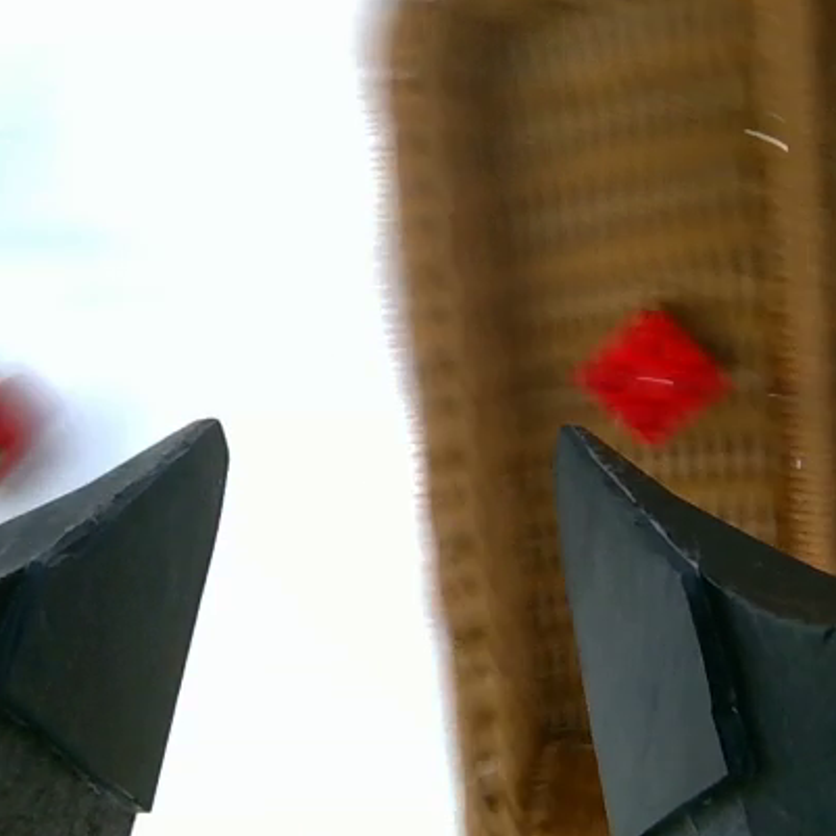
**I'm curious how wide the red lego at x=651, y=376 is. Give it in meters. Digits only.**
0.032

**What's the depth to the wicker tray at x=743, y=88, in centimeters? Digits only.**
24.3

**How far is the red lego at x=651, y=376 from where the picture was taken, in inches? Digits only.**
9.6

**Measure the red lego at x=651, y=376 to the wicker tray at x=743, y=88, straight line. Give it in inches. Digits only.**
3.5

